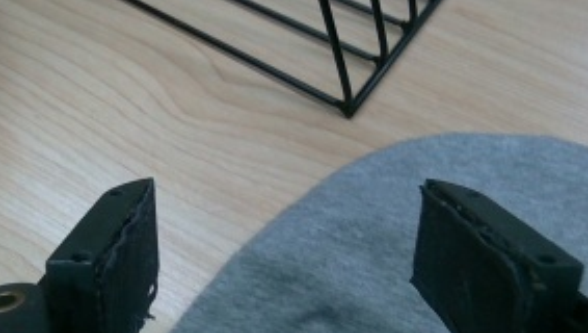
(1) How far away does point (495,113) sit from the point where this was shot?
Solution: 20.3 centimeters.
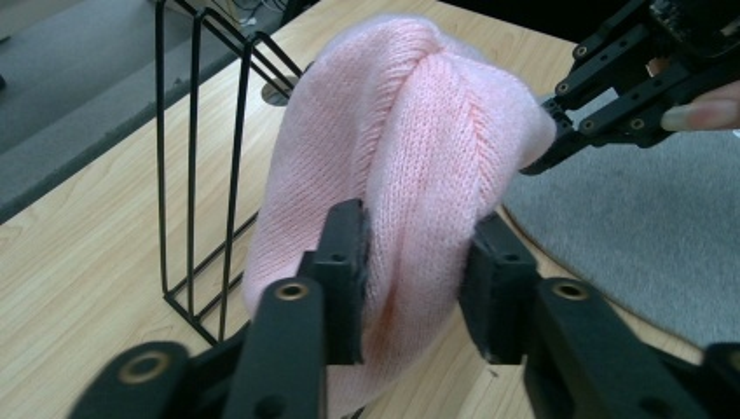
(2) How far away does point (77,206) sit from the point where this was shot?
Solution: 32.2 centimeters.
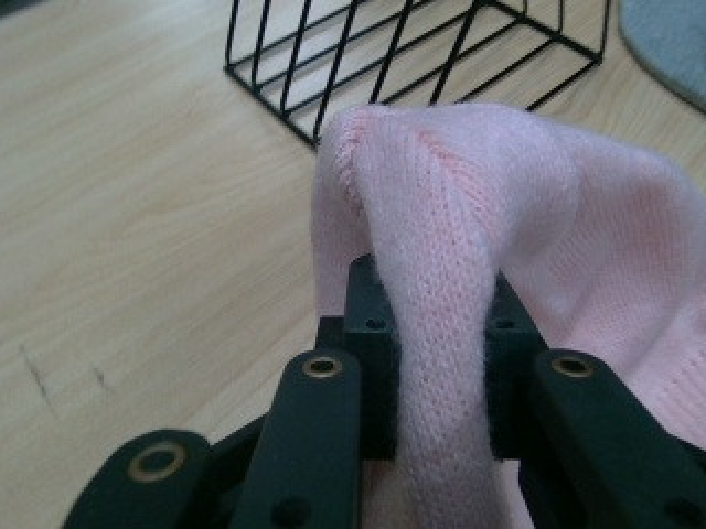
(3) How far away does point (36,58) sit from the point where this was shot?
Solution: 33.2 centimeters.
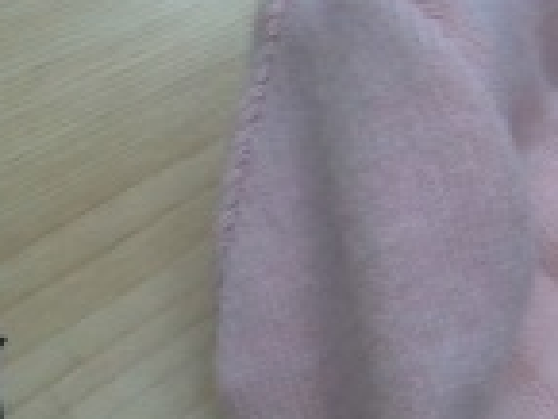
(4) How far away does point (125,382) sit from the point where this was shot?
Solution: 16.2 centimeters.
